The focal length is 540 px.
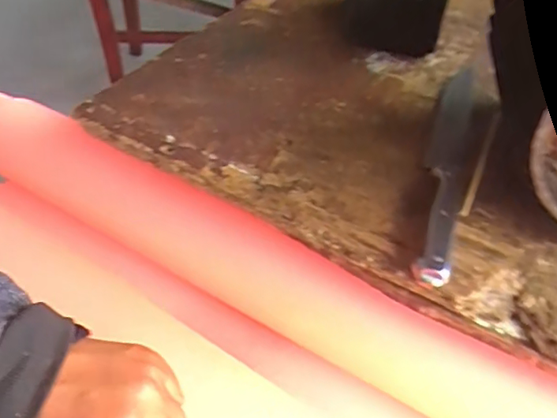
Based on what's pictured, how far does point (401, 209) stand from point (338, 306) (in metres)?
0.116

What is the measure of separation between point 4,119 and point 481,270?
0.616 meters

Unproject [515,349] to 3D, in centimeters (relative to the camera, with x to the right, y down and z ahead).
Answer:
(15.3, 9.1, 35.2)

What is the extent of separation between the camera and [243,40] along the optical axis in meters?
0.588

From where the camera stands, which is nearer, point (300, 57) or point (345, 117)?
point (345, 117)

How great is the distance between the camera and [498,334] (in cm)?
35.3

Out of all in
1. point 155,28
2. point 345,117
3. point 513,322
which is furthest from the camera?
point 155,28

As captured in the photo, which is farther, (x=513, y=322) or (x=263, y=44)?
(x=263, y=44)

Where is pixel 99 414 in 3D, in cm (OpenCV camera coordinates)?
(-9.4, 10.8, 28.5)

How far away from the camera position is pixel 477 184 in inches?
16.82

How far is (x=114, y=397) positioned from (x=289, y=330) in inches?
8.99

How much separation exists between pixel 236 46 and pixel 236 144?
6.85 inches

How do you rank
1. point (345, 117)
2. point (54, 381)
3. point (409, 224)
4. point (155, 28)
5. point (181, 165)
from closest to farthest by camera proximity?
point (54, 381)
point (409, 224)
point (181, 165)
point (345, 117)
point (155, 28)

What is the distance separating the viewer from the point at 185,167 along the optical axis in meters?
0.437

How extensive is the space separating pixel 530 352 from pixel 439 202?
0.380ft

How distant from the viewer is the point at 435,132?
0.477m

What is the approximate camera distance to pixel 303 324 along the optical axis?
0.491 metres

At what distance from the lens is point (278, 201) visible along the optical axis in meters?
0.416

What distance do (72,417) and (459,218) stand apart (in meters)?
0.284

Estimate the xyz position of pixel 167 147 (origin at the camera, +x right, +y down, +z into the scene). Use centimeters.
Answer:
(-9.4, -5.2, 46.2)

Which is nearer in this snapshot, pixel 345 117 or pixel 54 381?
pixel 54 381

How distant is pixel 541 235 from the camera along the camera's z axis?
401 millimetres

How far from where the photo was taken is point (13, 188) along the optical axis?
0.676 m
